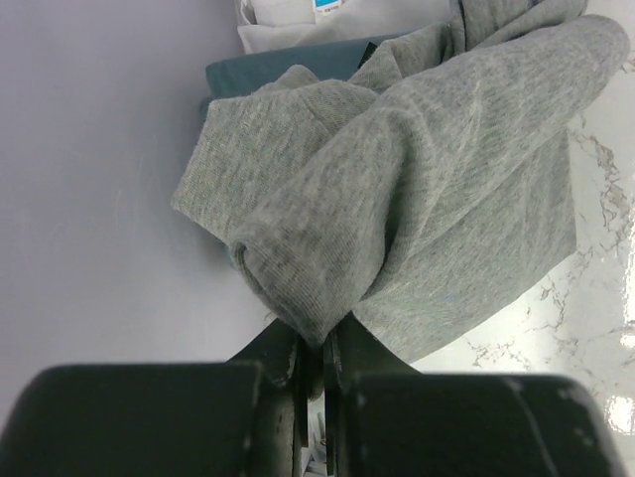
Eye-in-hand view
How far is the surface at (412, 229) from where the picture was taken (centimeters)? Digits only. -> 12.4
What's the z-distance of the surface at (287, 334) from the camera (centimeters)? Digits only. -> 9.2
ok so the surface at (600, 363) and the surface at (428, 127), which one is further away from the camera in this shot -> surface at (600, 363)
